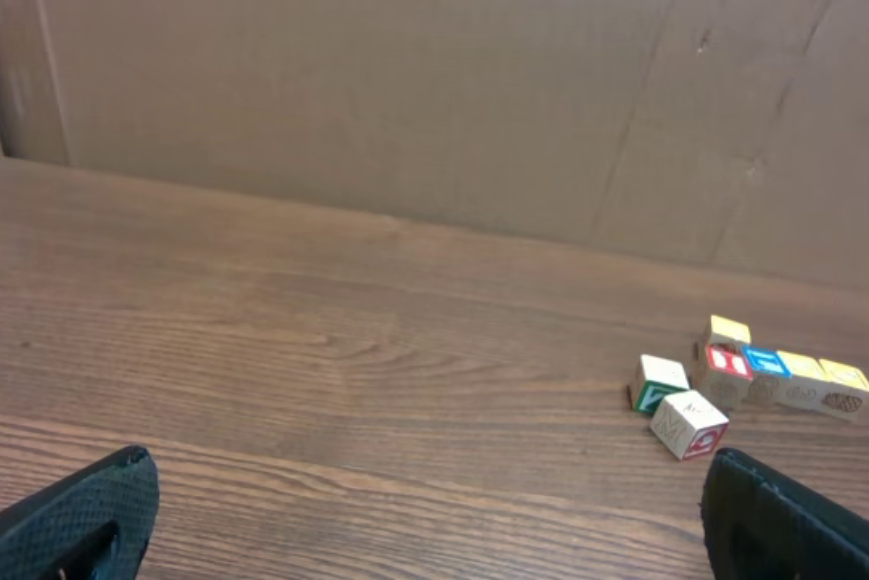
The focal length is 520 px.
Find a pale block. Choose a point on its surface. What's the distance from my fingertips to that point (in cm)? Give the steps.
Where the fingertips would meet: at (417, 476), depth: about 9.5 cm
Pale block: at (850, 389), depth: about 38.8 cm
Forward = object depth - fingertip depth = 38.8 - 9.5 = 29.3 cm
Right of the fingertips: about 32.2 cm
Down from the fingertips: about 3.9 cm
Straight-line distance = sqrt(forward^2 + right^2 + down^2) = sqrt(29.3^2 + 32.2^2 + 3.9^2) = 43.7 cm
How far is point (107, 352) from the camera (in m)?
0.36
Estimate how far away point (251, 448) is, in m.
0.30
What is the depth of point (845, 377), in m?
0.39
